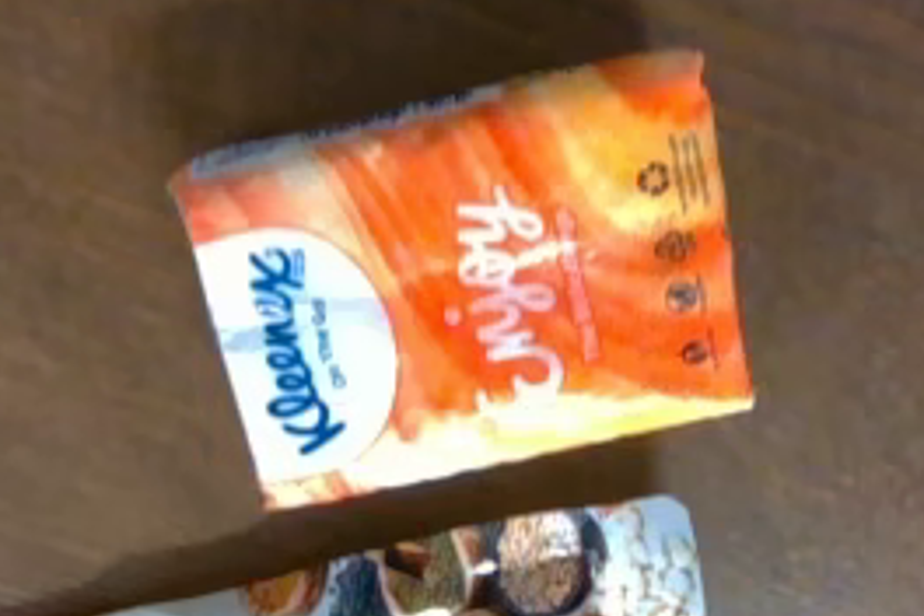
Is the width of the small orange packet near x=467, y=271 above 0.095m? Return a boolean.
false
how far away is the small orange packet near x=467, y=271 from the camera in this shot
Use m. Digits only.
0.16
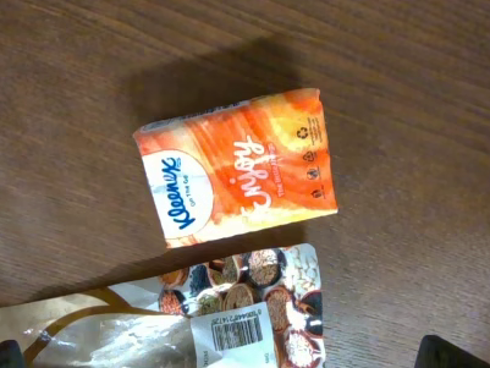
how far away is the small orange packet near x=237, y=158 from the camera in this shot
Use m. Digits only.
0.16
